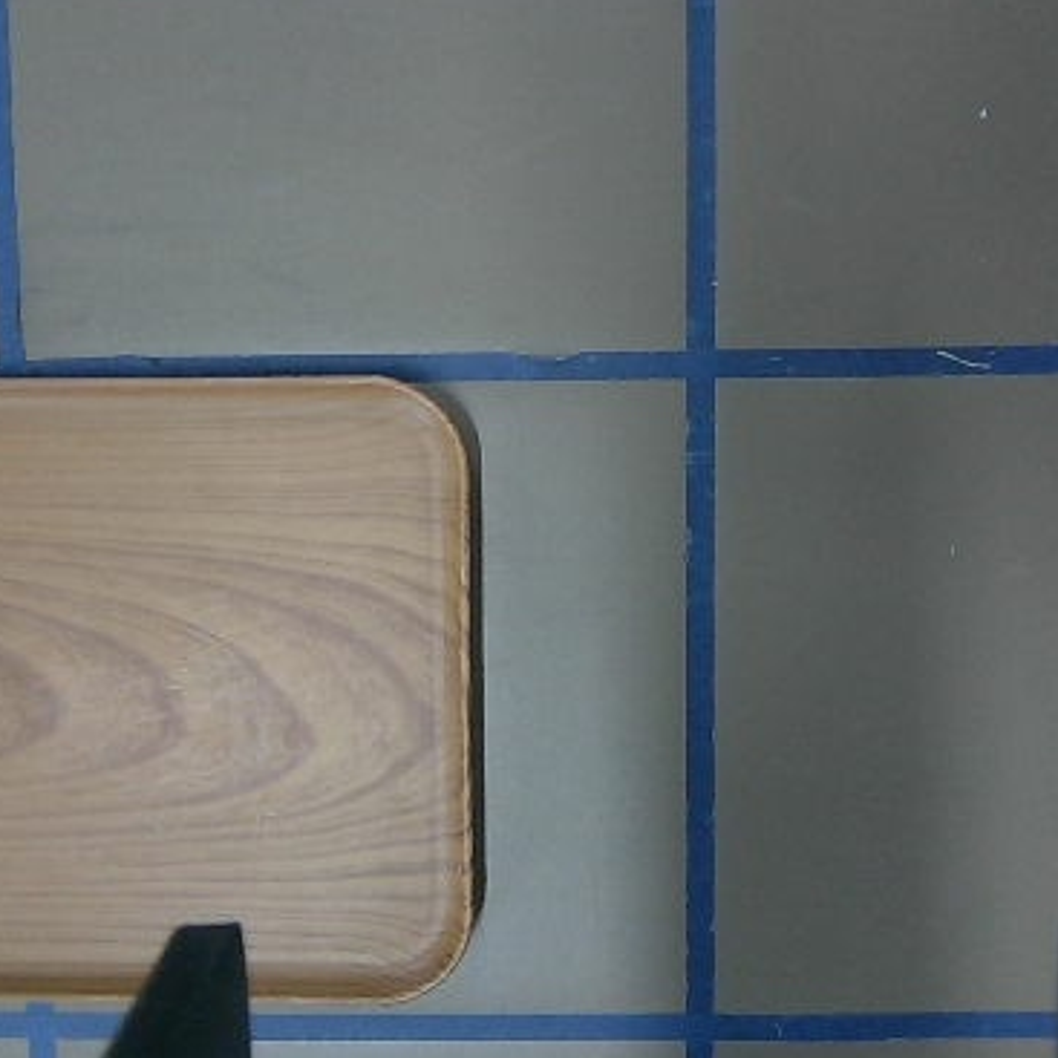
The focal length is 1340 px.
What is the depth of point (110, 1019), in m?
0.494
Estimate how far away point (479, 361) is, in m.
0.470
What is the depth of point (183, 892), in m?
0.488
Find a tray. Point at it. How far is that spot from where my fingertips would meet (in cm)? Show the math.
Where the fingertips would meet: at (645, 954), depth ≈ 16.0 cm
Tray: at (10, 678), depth ≈ 48.3 cm
Forward = object depth - fingertip depth = 48.3 - 16.0 = 32.3 cm
Right of the fingertips ≈ -20.4 cm
Down from the fingertips ≈ 1.6 cm
Distance = sqrt(forward^2 + right^2 + down^2) = sqrt(32.3^2 + (-20.4)^2 + 1.6^2) = 38.2 cm
